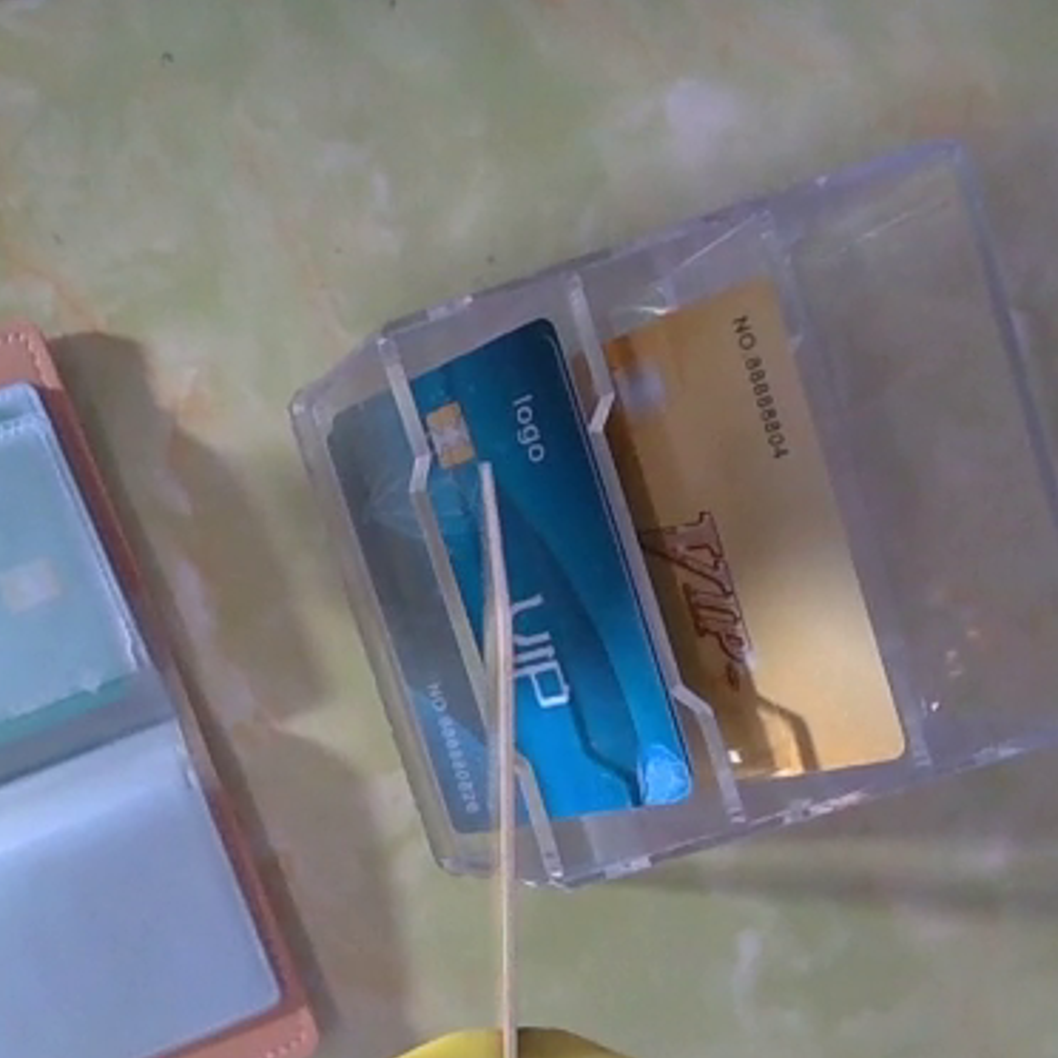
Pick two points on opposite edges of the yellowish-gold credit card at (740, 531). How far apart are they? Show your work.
True span ~ 8.4 cm
Edges: (677, 312), (810, 768)
Span in the image = sqrt((810 - 677)**2 + (768 - 312)**2) = 475 px
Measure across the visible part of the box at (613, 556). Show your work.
True span ~ 16.2 cm
Edges: (362, 632), (1043, 428)
Span in the image = sqrt((1043 - 362)**2 + (632 - 428)**2) = 711 px
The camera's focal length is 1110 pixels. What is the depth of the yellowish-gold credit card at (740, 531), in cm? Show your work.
Distance from the camera = focal length * true span / span in the image = 1110 * 8.4 / 475 = 19.6 cm
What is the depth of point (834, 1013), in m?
0.251
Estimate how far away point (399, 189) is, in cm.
23.2
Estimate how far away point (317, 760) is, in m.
0.233
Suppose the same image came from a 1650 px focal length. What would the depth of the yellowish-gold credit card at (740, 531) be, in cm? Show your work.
Distance from the camera = focal length * true span / span in the image = 1650 * 8.4 / 475 = 29.2 cm
